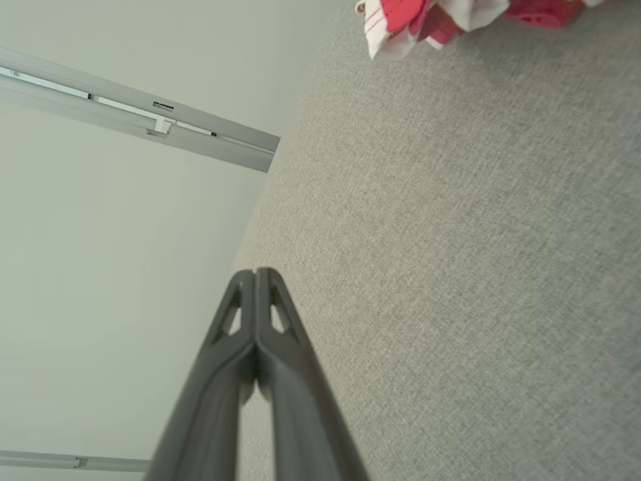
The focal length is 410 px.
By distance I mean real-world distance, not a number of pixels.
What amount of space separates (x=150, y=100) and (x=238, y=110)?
147 millimetres

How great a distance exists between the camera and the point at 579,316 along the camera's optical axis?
0.513ft

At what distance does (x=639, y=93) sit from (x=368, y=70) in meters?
0.187

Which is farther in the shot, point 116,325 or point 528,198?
point 116,325

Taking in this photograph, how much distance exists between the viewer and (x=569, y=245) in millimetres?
165

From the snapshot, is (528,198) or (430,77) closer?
(528,198)

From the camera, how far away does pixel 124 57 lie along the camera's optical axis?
58.7 centimetres

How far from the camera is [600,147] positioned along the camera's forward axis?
0.539 ft

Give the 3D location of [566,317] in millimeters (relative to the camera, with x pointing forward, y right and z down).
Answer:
(160, 85, 27)

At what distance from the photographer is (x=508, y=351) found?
6.83 inches

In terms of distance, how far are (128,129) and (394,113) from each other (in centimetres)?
51.9

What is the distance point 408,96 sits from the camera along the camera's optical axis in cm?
26.5

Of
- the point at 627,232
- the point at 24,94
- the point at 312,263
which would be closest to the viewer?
the point at 627,232

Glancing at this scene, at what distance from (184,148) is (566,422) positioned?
0.660 meters

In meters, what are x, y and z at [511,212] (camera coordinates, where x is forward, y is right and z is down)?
(0.187, 0.077, -0.011)

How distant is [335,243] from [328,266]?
0.017 metres

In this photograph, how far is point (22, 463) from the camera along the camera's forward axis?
87.5cm

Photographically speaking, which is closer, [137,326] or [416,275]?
[416,275]

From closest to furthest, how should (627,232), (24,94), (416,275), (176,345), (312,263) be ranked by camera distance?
1. (627,232)
2. (416,275)
3. (312,263)
4. (24,94)
5. (176,345)

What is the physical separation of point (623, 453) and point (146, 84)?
26.82 inches

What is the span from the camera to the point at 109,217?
0.693 m

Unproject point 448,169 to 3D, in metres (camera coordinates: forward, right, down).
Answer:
(0.221, 0.063, -0.035)

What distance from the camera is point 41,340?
75.3 centimetres
